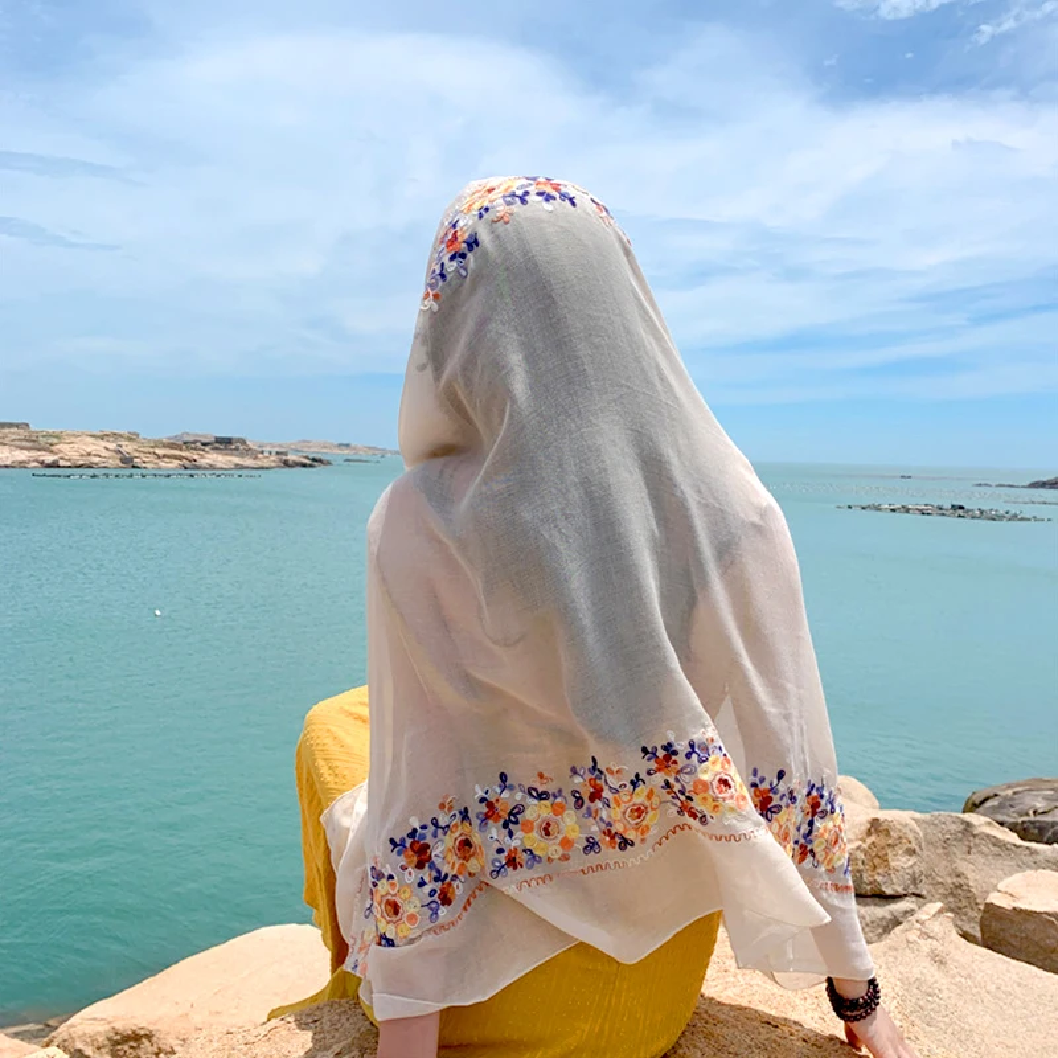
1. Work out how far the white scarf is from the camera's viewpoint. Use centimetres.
143 centimeters
